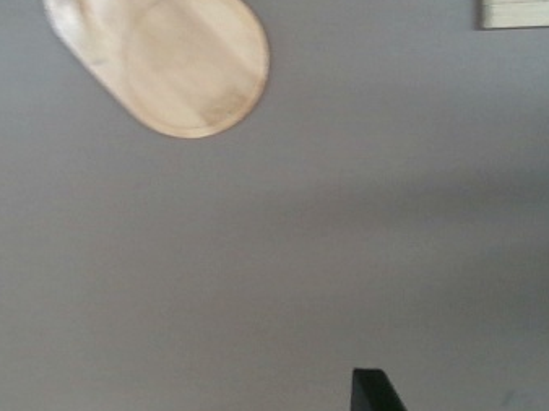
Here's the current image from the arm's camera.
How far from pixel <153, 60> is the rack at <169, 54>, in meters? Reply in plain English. The Euclidean distance from the rack at <169, 54> to pixel <153, 60> measures 0.016 meters.
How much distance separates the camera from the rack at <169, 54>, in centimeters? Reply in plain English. The distance between the lens and the rack at <169, 54> is 54.4 centimeters.
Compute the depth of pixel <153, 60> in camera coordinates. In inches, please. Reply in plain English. Along the camera's viewing axis, pixel <153, 60> is 21.4 inches out.
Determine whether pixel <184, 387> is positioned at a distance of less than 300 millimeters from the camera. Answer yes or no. No
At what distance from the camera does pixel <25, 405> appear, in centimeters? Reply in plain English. The distance from the camera to pixel <25, 405> is 61.3 centimeters.
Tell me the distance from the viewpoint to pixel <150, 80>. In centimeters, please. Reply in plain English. Looking through the camera, pixel <150, 80> is about 54.8 centimeters away.
